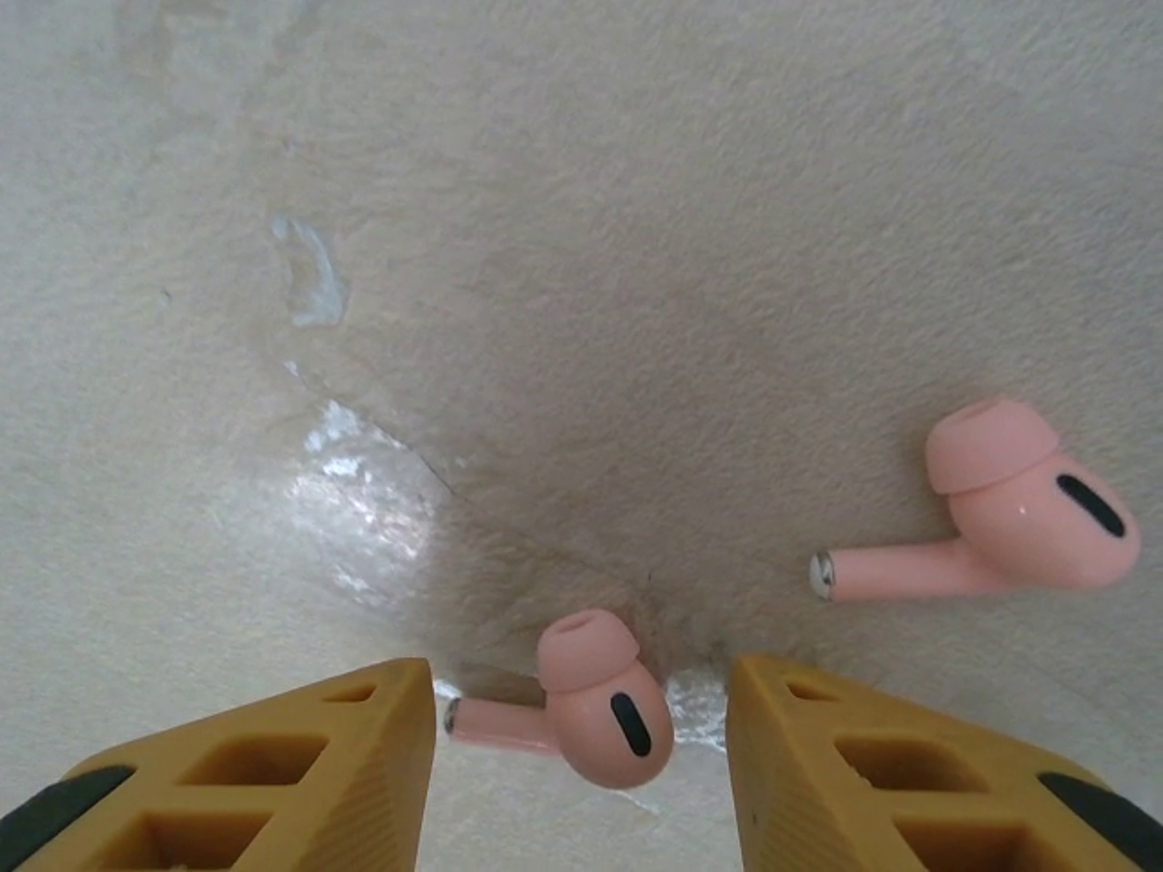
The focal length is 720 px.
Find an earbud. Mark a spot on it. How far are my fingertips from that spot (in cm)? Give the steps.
Where the fingertips would meet: pixel (582, 689), depth: about 9.4 cm
Earbud: pixel (1040, 518), depth: about 7.3 cm
Ahead = object depth - fingertip depth = 7.3 - 9.4 = -2.1 cm
Right of the fingertips: about 4.7 cm
Down from the fingertips: about -2.5 cm
Straight-line distance = sqrt(ahead^2 + right^2 + down^2) = sqrt((-2.1)^2 + 4.7^2 + (-2.5)^2) = 5.7 cm
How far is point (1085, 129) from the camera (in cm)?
7.5
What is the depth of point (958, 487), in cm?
7.7
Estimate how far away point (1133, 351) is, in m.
0.079
